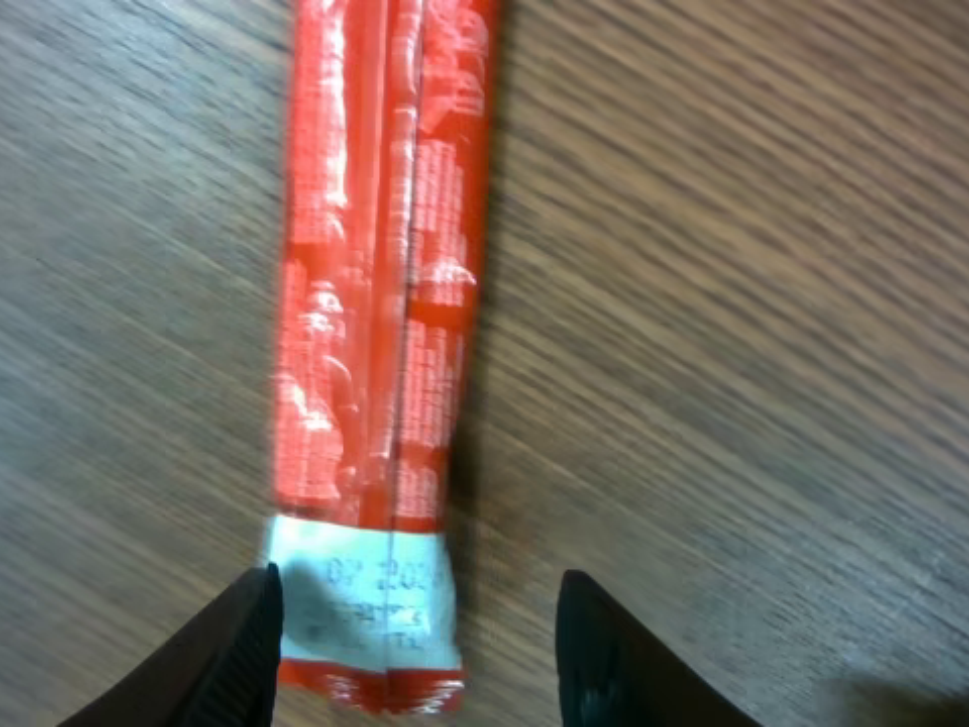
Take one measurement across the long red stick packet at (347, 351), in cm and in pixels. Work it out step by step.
Real span: about 2.9 cm
Endpoints: (277, 348), (464, 358)
Span in pixels = sqrt((464 - 277)^2 + (358 - 348)^2) = 187 px
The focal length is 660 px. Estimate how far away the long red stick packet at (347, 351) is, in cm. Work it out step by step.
Depth = focal length * real span / span in pixels = 660 * 2.9 / 187 = 10.2 cm
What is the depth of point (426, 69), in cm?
9.6
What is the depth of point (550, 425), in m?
0.11
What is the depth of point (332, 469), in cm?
10.0
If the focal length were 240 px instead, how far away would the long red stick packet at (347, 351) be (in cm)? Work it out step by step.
Depth = focal length * real span / span in pixels = 240 * 2.9 / 187 = 3.7 cm
